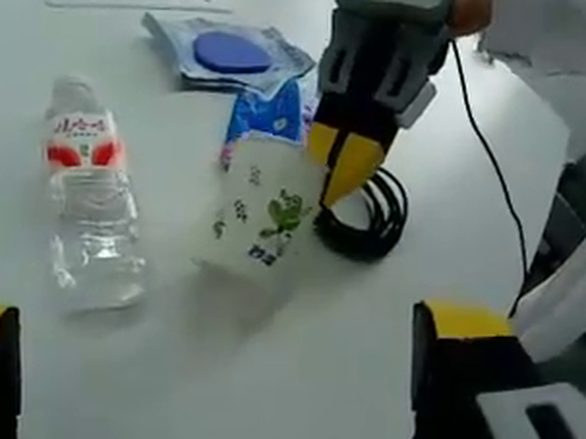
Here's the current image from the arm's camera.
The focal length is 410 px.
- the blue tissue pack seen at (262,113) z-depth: 40.3 cm
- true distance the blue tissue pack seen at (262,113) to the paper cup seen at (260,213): 20.5 cm
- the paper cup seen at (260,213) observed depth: 22.7 cm
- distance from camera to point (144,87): 35.5 cm
